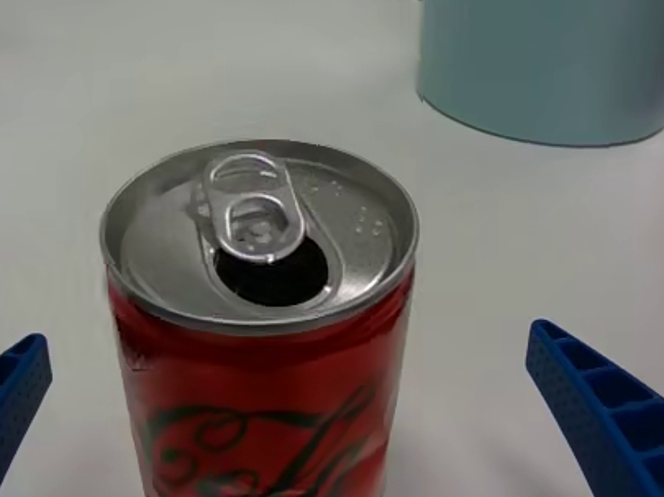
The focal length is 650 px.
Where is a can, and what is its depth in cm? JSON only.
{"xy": [259, 332], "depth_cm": 8.6}
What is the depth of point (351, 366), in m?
0.094
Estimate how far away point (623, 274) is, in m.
0.248
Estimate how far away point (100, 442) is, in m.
0.185
